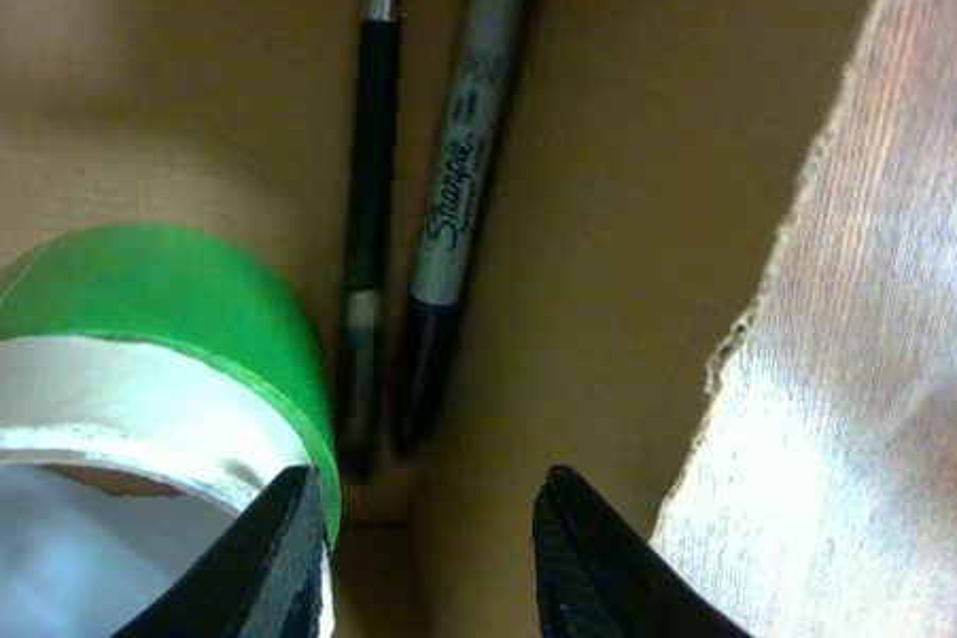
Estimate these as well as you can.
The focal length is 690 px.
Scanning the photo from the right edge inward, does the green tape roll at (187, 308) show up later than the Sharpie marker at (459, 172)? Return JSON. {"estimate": "yes"}
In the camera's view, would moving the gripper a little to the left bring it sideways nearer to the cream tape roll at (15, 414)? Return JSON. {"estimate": "yes"}
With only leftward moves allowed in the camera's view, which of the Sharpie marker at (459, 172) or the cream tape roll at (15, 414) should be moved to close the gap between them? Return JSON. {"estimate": "the Sharpie marker"}
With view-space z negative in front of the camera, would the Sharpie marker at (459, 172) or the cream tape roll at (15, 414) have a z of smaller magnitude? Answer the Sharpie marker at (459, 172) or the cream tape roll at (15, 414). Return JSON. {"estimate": "the cream tape roll"}
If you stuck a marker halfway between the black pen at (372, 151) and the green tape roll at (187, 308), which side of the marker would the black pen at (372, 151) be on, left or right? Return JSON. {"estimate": "right"}
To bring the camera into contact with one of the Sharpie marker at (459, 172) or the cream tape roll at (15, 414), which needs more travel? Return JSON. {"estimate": "the Sharpie marker"}
